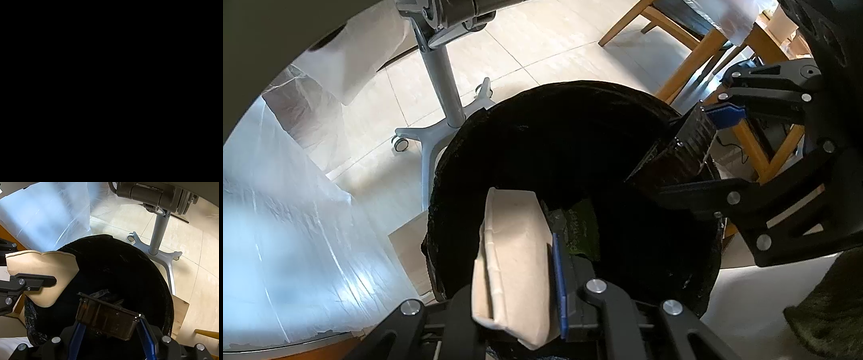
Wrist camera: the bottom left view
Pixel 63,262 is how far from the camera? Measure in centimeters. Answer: 15.2
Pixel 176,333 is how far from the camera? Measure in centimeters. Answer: 31.8
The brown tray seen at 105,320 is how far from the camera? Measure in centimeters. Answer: 8.5
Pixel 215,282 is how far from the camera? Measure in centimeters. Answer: 75.6
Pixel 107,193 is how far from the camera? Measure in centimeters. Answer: 62.2
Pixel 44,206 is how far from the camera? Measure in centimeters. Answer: 32.4
